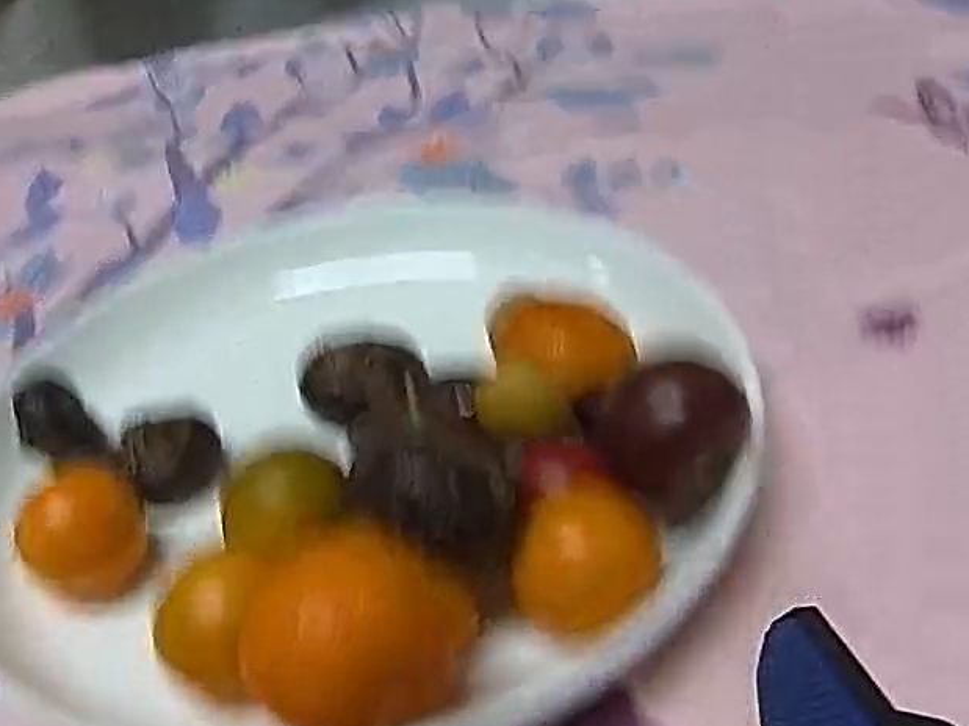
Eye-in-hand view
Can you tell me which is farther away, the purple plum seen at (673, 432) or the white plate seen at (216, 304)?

the white plate

